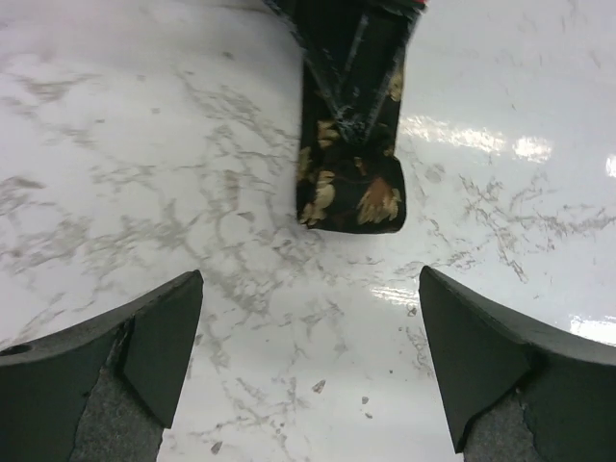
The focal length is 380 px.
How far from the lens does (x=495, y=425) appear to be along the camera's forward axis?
0.288 ft

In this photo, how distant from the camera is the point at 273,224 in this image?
0.254 meters

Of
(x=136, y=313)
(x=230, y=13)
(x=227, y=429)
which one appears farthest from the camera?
(x=227, y=429)

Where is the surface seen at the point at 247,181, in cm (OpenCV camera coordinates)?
(-4.4, -3.4, 25.1)

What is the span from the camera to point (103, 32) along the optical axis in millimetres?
243

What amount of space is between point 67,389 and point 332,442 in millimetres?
239

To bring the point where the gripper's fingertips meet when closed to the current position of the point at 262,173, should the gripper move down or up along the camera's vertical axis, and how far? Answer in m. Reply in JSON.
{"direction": "up", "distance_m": 0.058}

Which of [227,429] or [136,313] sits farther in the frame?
[227,429]

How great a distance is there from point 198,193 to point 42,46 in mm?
138

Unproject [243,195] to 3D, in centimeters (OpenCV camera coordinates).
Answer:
(-4.6, -2.5, 25.2)

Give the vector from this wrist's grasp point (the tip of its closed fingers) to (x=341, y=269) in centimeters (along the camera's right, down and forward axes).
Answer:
(2.0, 0.7, 10.7)

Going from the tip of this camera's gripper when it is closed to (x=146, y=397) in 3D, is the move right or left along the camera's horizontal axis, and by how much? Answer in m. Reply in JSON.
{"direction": "left", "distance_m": 0.043}

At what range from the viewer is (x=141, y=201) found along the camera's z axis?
252 mm

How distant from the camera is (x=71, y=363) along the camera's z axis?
0.070 meters

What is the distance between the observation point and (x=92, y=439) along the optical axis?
3.03 inches

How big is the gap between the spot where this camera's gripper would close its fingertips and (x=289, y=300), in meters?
0.113

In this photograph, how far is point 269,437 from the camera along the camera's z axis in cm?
26.6

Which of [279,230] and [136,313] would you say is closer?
[136,313]

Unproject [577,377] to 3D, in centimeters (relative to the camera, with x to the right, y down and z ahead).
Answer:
(4.3, 2.3, 6.0)

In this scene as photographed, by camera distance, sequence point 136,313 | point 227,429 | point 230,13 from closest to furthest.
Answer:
point 136,313 < point 230,13 < point 227,429

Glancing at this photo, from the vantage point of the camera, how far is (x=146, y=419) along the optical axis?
3.97 inches

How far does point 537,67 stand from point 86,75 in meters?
0.297

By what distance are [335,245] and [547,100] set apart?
171 mm

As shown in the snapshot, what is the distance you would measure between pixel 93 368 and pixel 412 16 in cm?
18.8

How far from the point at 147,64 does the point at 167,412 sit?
220 mm

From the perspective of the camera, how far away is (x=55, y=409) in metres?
0.066
